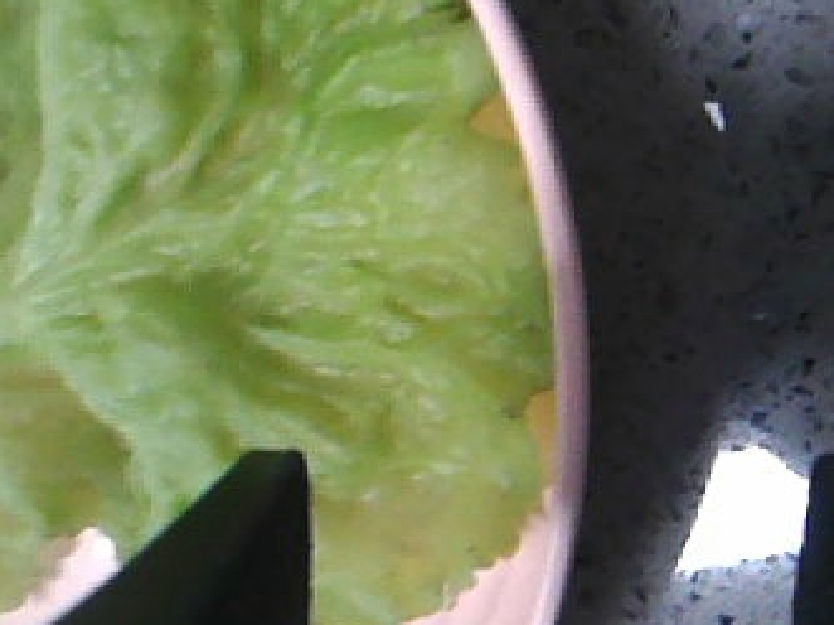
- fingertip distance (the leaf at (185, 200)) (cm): 8
